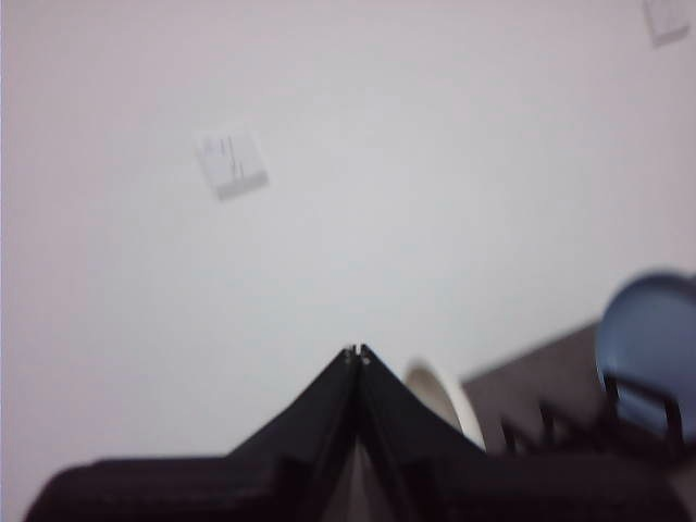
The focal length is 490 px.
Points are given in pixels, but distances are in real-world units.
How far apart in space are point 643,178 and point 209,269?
0.813 m

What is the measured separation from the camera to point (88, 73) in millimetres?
715

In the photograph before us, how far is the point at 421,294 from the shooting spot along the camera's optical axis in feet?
2.866

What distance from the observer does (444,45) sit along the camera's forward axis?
827mm

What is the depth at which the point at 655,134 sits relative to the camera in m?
0.936

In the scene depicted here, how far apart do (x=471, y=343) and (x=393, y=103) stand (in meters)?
0.449

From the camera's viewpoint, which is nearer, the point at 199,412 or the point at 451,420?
the point at 451,420

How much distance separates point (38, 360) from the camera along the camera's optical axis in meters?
0.738

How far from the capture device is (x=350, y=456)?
0.427 ft

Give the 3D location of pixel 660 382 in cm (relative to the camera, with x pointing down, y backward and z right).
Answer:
(14.2, -58.5, 35.9)

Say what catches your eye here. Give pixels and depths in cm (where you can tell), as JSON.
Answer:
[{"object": "cream-white plate", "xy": [444, 398]}, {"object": "blue plate", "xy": [647, 348], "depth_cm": 61.2}]

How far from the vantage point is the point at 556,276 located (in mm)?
937

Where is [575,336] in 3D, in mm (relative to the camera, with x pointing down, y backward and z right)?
(139, -919, 407)

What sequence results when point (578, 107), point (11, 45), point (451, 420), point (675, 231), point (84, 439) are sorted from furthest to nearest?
point (675, 231) → point (578, 107) → point (84, 439) → point (11, 45) → point (451, 420)

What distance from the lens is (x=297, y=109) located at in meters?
0.785

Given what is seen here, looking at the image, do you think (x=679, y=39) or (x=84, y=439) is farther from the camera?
(x=679, y=39)

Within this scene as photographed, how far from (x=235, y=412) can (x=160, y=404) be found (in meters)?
0.117

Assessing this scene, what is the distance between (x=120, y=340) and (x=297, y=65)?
50.7 centimetres
